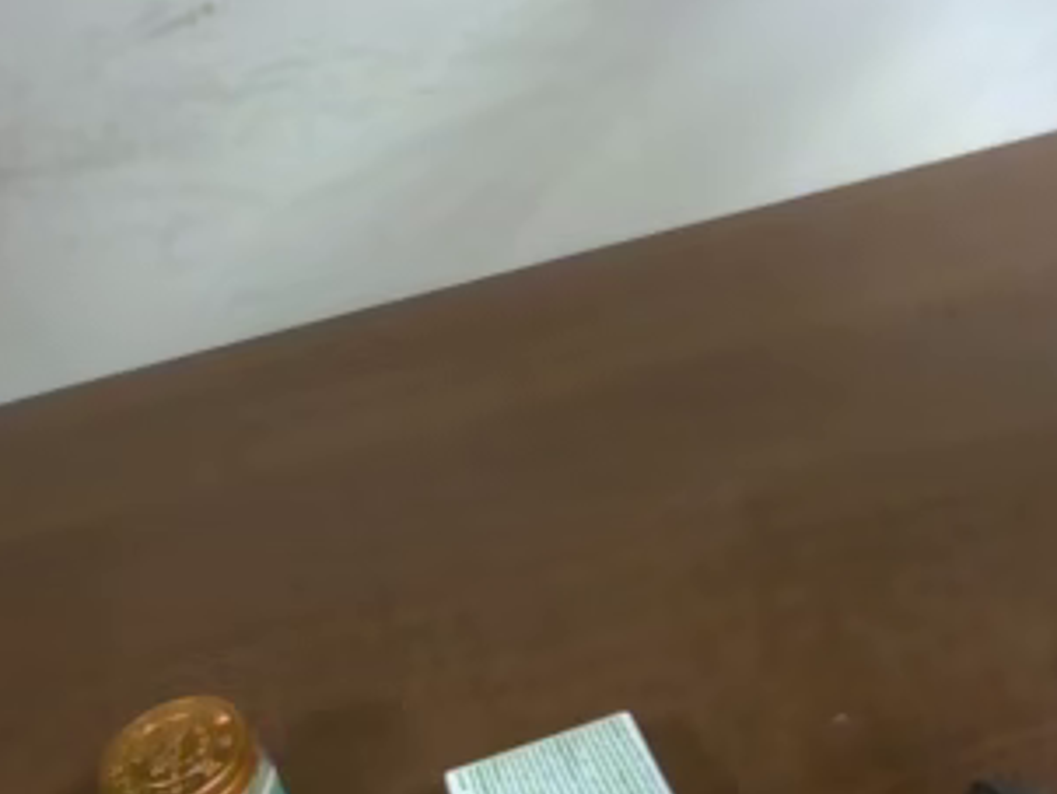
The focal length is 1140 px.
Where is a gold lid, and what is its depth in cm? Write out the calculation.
Location: (180, 757)
Edges: (107, 793), (255, 738)
Size in pixels = √((255 - 107)² + (793 - 738)²) = 158 px
Actual size ≈ 3.9 cm
Distance from the camera = focal length · actual size / size in pixels = 1140 · 3.9 / 158 = 28.1 cm
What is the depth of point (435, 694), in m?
0.36
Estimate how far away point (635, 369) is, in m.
0.50
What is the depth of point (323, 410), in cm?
53.9
